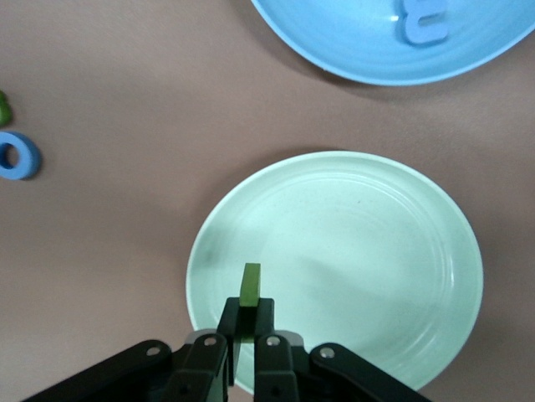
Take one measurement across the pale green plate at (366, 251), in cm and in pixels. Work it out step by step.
Actual size ≈ 18.8 cm
Opposite edges: (206, 220), (481, 295)
Size in pixels = √((481 − 206)² + (295 − 220)²) = 285 px
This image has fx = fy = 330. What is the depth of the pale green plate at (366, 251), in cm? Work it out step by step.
Distance = focal length × actual size / size in pixels = 330 × 18.8 / 285 = 21.8 cm
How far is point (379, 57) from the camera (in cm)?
19.4
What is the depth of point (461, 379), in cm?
26.5
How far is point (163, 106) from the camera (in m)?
0.217
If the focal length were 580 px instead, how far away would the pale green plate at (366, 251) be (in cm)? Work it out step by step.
Distance = focal length × actual size / size in pixels = 580 × 18.8 / 285 = 38.3 cm
